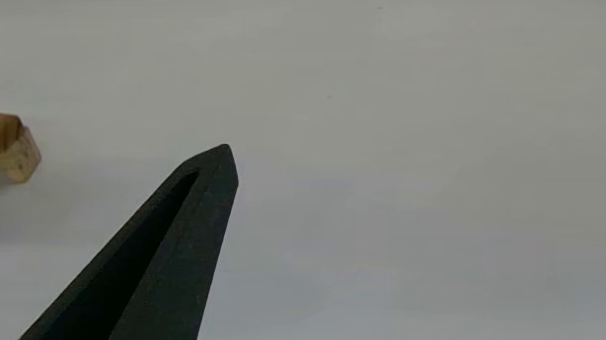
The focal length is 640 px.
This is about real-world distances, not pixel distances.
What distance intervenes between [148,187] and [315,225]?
12.2cm

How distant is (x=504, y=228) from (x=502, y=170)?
0.058 metres

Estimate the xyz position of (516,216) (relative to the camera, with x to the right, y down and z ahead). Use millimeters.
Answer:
(135, 29, 387)

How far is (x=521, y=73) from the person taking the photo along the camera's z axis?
51.9cm

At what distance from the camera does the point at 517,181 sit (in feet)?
1.356

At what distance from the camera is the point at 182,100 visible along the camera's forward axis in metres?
0.542

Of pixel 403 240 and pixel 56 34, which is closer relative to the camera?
pixel 403 240

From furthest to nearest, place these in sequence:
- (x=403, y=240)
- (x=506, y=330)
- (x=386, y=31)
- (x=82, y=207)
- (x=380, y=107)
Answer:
(x=386, y=31) → (x=380, y=107) → (x=82, y=207) → (x=403, y=240) → (x=506, y=330)

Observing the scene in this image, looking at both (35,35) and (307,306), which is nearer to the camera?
(307,306)

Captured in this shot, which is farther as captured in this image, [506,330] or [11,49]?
[11,49]

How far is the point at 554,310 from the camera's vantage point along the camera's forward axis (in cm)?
32.8

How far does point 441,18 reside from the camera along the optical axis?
0.610 m

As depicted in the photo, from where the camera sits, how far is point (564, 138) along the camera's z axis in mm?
443

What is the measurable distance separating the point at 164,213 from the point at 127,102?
1.509 ft

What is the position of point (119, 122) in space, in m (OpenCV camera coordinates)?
(-0.137, -0.036, 0.526)

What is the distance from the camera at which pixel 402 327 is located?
0.335 metres

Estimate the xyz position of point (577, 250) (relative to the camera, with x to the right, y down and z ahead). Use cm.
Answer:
(16.4, 4.8, 35.8)

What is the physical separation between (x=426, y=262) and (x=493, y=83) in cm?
20.8

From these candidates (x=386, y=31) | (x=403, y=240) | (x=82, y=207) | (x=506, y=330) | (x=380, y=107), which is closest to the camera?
(x=506, y=330)

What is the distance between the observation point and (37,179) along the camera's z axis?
48.1cm

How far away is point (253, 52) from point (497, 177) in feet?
0.888

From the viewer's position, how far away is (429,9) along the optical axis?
0.628 meters

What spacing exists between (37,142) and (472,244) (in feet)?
1.096
